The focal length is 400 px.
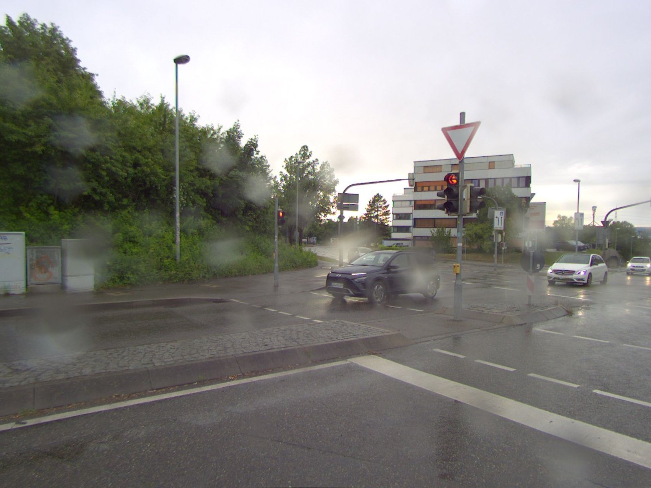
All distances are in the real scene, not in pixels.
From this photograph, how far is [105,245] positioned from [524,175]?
6682 cm

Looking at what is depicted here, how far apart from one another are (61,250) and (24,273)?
3.33ft

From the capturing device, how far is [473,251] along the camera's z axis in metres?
59.5

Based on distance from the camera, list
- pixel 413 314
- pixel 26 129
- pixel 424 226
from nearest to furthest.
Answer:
pixel 413 314, pixel 26 129, pixel 424 226

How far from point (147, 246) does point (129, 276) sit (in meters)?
1.85

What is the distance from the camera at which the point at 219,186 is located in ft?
72.6

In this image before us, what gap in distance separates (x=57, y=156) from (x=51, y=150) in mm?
746

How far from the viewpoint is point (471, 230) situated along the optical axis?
5934cm

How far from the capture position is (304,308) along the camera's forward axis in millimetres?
9799

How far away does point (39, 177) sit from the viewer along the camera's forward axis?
13109 mm

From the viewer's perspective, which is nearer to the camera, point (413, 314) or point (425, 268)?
point (413, 314)

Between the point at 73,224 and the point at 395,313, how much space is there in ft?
37.9

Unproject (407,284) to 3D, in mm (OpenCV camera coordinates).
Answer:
(2459, 1194, 12260)

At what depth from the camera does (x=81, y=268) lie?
11.1 metres

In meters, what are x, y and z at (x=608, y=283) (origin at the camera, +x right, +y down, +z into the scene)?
(13.40, 1.80, 19.56)

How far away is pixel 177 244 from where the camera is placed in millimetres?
15560

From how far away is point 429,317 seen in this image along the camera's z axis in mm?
8565

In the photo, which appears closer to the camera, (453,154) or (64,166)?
(453,154)

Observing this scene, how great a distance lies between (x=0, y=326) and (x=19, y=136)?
579 centimetres

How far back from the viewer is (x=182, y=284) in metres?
15.0

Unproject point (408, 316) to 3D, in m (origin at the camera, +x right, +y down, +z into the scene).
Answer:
(1.74, 1.47, 8.45)

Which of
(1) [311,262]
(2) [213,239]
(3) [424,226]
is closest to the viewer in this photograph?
(2) [213,239]

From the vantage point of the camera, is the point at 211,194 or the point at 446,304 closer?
the point at 446,304
